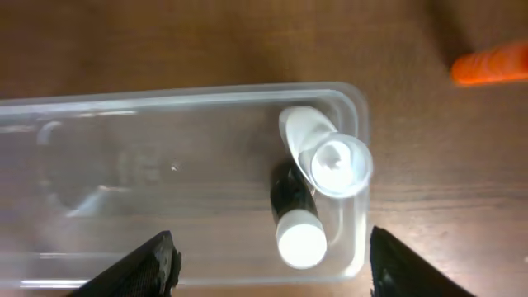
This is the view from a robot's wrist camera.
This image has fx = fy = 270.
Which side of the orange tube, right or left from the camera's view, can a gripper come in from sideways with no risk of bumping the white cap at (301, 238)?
right
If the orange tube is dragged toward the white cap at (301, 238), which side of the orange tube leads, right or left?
left
